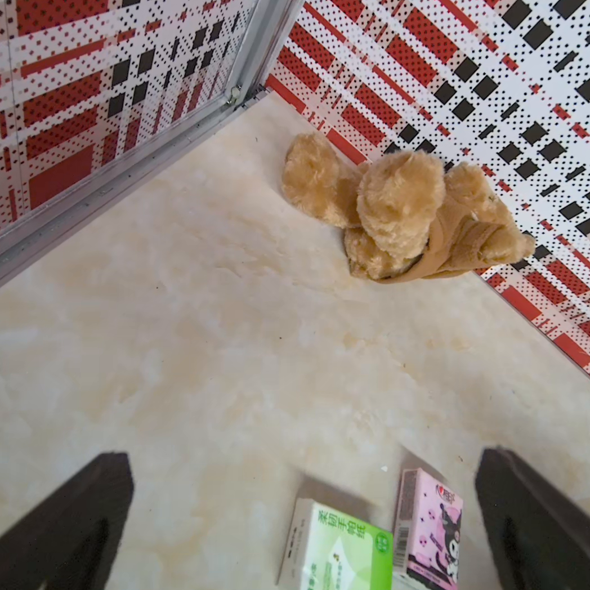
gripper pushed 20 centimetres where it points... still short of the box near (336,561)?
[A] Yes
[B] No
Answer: B
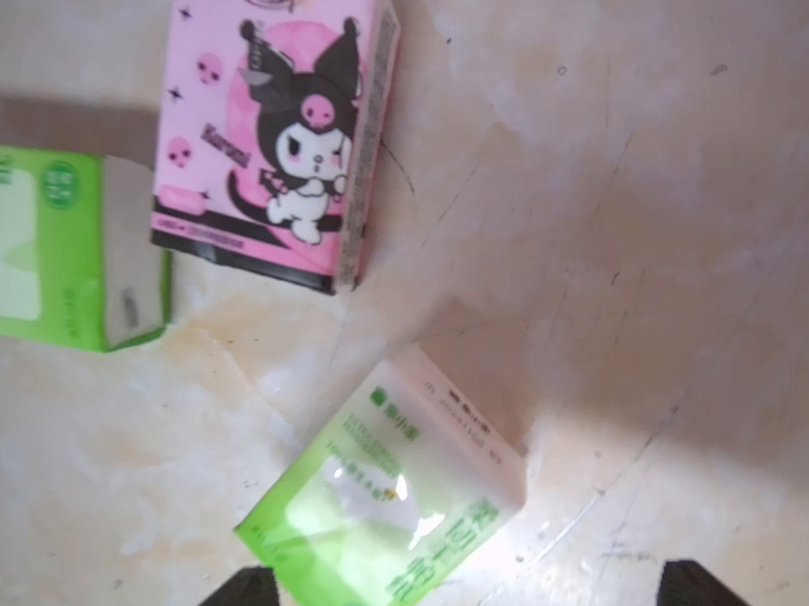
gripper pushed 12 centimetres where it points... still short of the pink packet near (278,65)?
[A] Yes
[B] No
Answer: B
